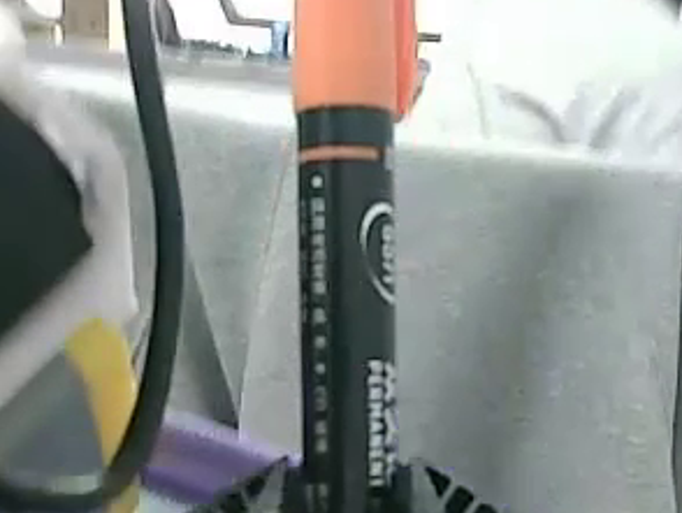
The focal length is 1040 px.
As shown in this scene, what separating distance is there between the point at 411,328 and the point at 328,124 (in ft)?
1.788

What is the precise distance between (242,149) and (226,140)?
13mm

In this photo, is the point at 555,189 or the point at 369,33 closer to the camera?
the point at 369,33

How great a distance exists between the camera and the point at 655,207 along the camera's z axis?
24.33 inches

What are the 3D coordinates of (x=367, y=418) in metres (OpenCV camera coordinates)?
(0.003, 0.020, 0.127)

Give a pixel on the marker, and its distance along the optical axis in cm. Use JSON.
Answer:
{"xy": [346, 226], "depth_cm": 12.8}

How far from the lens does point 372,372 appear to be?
128 mm

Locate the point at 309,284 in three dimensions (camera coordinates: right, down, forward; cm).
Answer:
(-0.4, 0.3, 13.0)

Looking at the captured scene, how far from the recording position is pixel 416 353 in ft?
2.199

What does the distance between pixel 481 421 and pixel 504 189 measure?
6.00 inches

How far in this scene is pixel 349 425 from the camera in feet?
0.416

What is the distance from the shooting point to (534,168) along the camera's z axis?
638 mm

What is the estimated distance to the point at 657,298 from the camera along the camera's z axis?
2.043ft

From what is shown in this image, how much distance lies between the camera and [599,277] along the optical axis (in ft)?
2.066

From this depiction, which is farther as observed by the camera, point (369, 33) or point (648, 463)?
point (648, 463)

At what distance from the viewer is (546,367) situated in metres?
0.652
